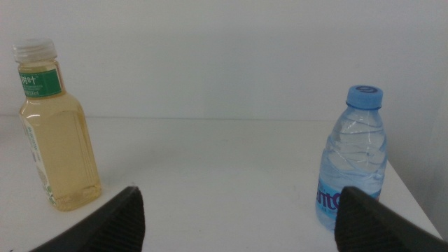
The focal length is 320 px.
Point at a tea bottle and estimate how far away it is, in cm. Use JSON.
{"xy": [56, 133], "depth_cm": 35.4}
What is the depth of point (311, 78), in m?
0.603
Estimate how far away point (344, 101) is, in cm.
61.8
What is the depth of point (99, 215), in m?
0.091
